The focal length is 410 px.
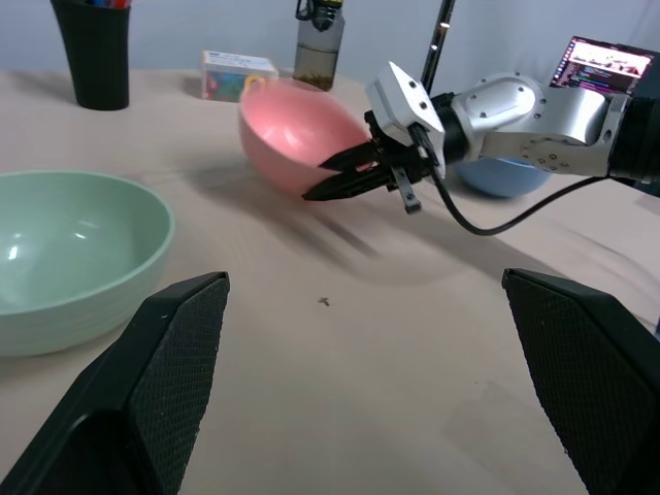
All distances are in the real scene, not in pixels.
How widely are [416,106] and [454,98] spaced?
63 millimetres

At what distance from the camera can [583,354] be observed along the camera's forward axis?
71 mm

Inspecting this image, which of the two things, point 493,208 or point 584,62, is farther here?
point 584,62

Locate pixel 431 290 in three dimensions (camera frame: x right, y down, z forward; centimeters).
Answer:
(7.9, 3.1, 31.6)

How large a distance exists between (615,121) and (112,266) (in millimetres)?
364

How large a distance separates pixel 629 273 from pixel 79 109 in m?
0.649

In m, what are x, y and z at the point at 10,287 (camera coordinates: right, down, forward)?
(-0.189, 0.022, 0.237)

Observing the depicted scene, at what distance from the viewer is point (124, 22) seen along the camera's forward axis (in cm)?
47.1

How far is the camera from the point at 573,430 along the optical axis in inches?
2.90

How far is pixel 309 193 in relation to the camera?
351mm

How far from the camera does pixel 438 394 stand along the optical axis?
0.774 feet

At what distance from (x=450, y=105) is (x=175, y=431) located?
1.056 ft

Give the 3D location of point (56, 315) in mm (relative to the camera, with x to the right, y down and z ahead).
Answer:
(-119, 28, 175)

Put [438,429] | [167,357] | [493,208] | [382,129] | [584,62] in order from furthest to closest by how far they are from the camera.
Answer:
[584,62], [493,208], [382,129], [438,429], [167,357]

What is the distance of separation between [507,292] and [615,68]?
164.5 cm

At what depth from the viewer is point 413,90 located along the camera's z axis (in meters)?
0.293

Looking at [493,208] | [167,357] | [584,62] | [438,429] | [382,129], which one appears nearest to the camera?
[167,357]

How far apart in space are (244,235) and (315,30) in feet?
1.648

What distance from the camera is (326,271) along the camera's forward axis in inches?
12.25

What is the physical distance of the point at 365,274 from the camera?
1.041ft

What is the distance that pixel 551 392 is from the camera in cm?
8.1

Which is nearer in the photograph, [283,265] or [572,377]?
[572,377]

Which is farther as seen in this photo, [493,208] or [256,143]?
[493,208]
